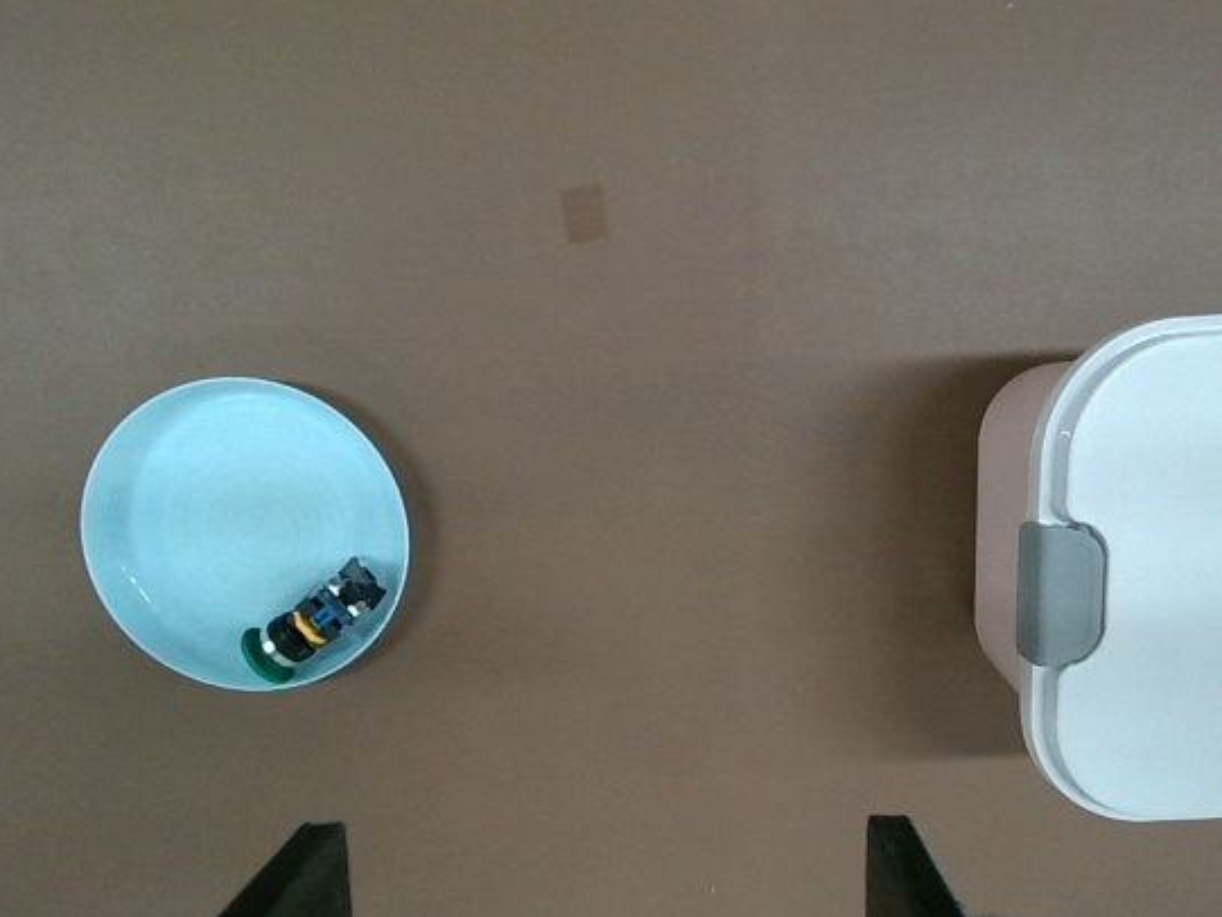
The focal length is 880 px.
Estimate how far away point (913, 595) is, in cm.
54.4
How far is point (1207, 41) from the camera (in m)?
0.49
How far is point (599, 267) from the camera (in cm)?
50.0
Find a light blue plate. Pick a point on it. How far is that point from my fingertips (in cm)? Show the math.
Where the fingertips would meet: pixel (613, 835), depth ≈ 16.4 cm
Light blue plate: pixel (233, 493), depth ≈ 51.3 cm
Forward = object depth − fingertip depth = 51.3 − 16.4 = 34.9 cm
Right of the fingertips ≈ -24.6 cm
Down from the fingertips ≈ -6.9 cm
Distance = √(forward² + right² + down²) = √(34.9² + (-24.6)² + (-6.9)²) = 43.3 cm
